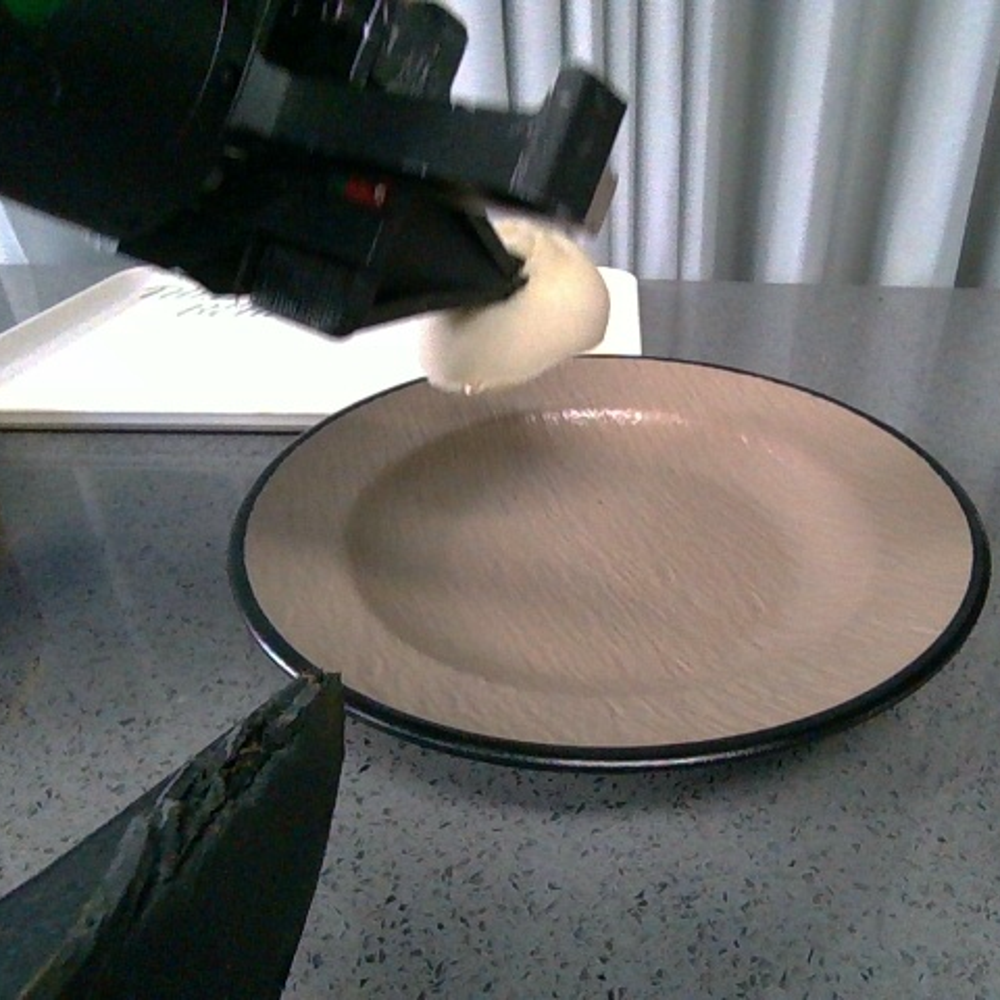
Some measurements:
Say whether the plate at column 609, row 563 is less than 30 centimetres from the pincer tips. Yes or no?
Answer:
yes
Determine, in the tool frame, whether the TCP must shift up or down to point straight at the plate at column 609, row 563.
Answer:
down
